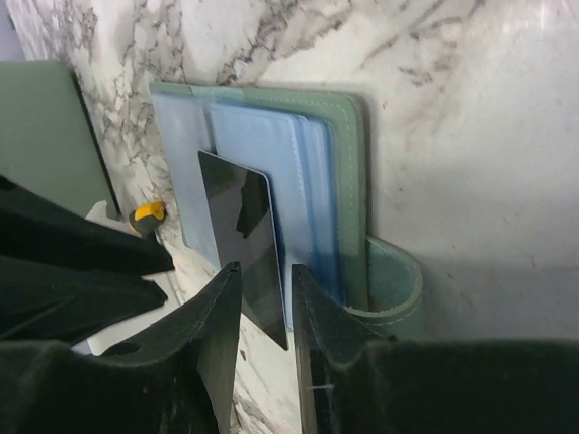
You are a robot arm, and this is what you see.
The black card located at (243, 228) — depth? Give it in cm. 17.3
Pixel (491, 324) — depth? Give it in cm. 10.0
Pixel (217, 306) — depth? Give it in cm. 10.0
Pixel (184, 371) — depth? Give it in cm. 6.7
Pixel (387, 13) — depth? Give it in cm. 9.4
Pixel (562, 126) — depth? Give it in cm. 7.3
